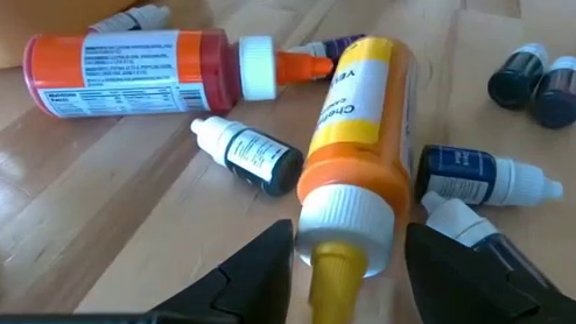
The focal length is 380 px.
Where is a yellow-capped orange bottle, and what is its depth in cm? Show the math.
Pixel: (355, 182)
Endpoints: (297, 191), (409, 197)
Size in pixels = √((409 − 297)² + (197 − 191)²) = 112 px
Real size ≈ 3.3 cm
Distance = focal length × real size / size in pixels = 380 × 3.3 / 112 = 11.2 cm
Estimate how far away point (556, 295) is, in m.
0.066
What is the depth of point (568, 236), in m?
0.135
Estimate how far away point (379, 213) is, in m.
0.099
